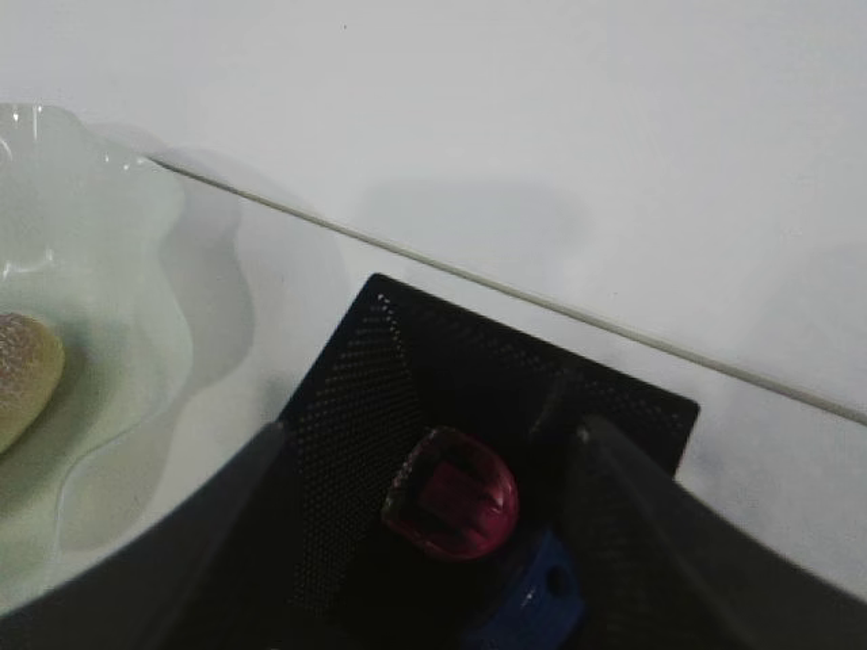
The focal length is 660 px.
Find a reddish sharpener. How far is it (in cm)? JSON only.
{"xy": [453, 494], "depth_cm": 20.6}
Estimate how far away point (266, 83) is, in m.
0.333
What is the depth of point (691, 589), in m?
0.069
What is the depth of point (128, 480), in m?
0.239
